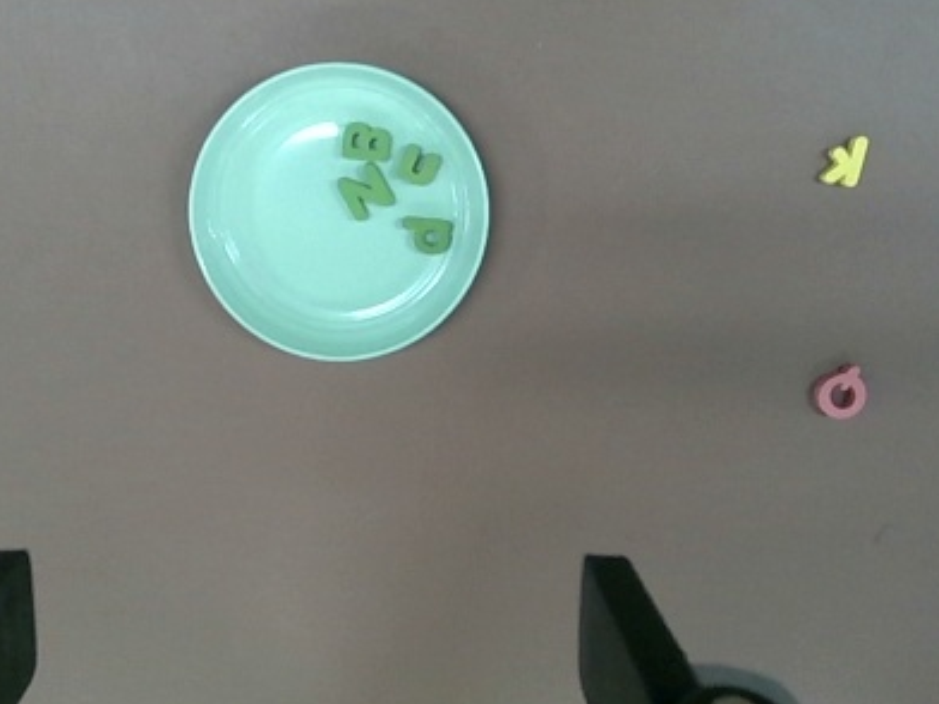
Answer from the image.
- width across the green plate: 20.1 centimetres
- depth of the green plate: 64.5 centimetres
